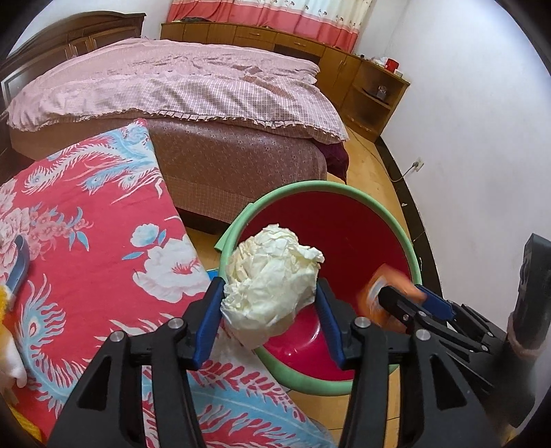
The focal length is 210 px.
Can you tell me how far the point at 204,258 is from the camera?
69.7cm

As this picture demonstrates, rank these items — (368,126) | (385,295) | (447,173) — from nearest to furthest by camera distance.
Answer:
1. (385,295)
2. (447,173)
3. (368,126)

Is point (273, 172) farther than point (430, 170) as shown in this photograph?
No

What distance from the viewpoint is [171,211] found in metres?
0.17

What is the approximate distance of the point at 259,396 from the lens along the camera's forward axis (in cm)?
10.2

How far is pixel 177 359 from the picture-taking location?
5.4 centimetres

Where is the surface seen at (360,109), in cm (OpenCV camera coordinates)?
(97.4, -131.7, 195.2)

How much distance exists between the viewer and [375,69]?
1.59m

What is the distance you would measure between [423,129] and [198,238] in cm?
167.1

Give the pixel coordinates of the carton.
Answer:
[372,289]

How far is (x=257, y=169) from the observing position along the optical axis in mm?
525

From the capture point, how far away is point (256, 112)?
47.9 centimetres

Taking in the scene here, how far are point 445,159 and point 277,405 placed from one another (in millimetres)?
1464

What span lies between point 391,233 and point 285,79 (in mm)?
597

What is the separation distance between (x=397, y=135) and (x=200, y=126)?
1.77 metres

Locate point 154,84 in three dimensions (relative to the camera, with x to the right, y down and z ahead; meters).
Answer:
(-0.366, -0.442, 0.466)

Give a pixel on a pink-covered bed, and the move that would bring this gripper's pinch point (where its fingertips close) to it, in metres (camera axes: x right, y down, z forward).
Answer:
(189, 86), offset (-0.238, -0.440, 0.344)

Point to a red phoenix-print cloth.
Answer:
[86, 241]

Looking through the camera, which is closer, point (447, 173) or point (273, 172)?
point (273, 172)

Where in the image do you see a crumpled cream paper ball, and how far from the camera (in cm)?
[272,286], 9.7 cm

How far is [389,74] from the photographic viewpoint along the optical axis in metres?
1.46
